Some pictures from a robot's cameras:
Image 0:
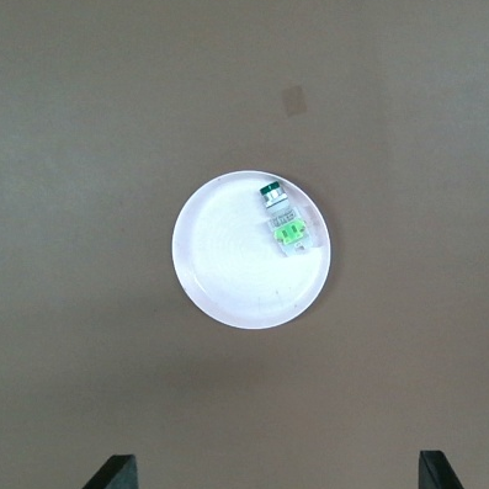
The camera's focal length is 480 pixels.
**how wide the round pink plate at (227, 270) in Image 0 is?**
Around 19 centimeters, I'd say.

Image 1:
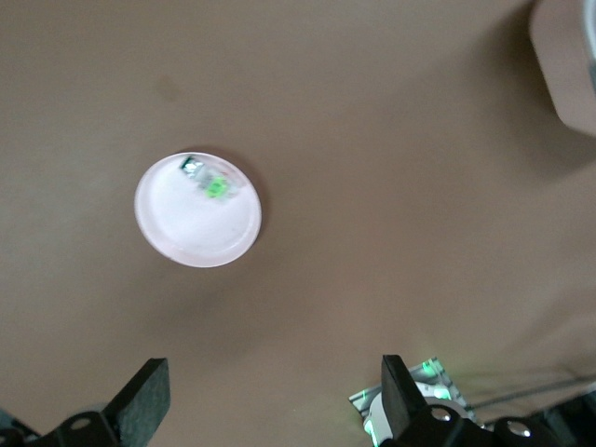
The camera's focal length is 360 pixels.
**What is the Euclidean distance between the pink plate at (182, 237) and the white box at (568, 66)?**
Approximately 56 centimeters.

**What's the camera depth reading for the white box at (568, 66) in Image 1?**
I'd estimate 42 centimeters.

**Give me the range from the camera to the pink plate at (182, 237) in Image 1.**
57 centimeters, roughly.

